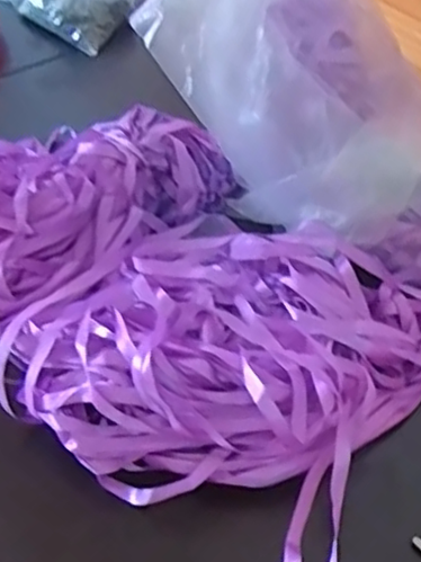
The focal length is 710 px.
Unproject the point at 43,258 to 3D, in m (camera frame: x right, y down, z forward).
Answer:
(-0.126, -0.013, 0.582)

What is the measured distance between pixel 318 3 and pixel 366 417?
0.299 m

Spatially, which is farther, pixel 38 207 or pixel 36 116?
pixel 36 116

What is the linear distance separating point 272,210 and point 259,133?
5.9 centimetres

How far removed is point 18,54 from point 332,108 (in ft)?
1.651

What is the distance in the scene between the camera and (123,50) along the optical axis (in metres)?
0.948

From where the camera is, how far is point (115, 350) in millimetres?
458

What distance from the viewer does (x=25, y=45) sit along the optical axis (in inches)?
35.68

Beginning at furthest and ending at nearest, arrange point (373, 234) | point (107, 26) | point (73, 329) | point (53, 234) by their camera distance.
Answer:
point (107, 26) > point (53, 234) > point (373, 234) > point (73, 329)

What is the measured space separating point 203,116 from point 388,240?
0.163m

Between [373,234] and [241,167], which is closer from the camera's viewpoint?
[373,234]

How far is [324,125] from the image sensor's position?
511mm

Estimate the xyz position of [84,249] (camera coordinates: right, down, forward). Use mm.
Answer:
(-97, -21, 601)

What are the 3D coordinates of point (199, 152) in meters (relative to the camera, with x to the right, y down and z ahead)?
(-0.006, -0.105, 0.648)

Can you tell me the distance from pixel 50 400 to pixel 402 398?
23.4 cm

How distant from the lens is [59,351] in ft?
1.537

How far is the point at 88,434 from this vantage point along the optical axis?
441 mm

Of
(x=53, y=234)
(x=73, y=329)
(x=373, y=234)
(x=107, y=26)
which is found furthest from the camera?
(x=107, y=26)

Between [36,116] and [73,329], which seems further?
[36,116]

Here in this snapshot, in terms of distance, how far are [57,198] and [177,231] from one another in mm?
95

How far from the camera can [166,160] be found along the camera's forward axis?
647 millimetres

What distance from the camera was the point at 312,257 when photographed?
1.730 ft

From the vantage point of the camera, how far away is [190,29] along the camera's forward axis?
0.550 meters
